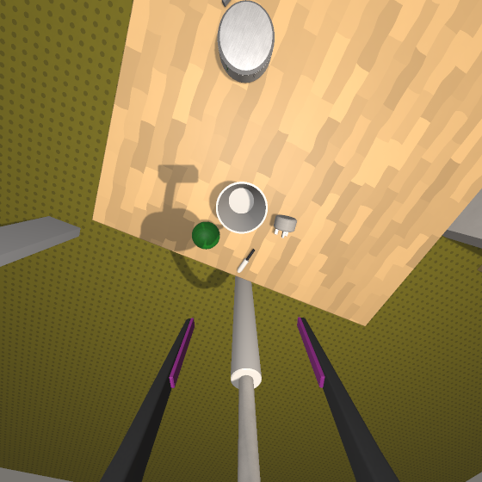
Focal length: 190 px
How far do I shift left or right to line up with the can, in cm?
Maybe 0.1 cm to the right.
how much do we shift the wrist sideways to center the fingers on the plug @ (245, 262)
Report lengths in cm.
0.4 cm to the right, roughly.
How far in front of the tool tip does the cup sit along the gripper's pointing direction, ignoring sideways offset, in cm?
About 29.2 cm.
sideways + vertical offset from gripper axis to the plug @ (284, 225)
Report lengths in cm.
Just 7.8 cm to the right and 0.1 cm up.
With 40 cm more along my pointing direction, would I still be short of the ball?
No
